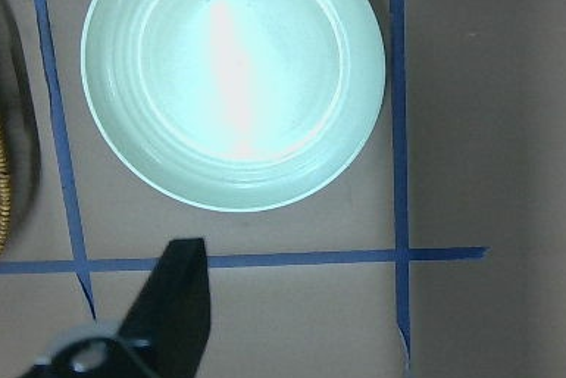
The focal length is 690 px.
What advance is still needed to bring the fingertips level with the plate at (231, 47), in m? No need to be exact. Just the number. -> 0.31
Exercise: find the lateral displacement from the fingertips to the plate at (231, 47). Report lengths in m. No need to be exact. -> 0.11 left
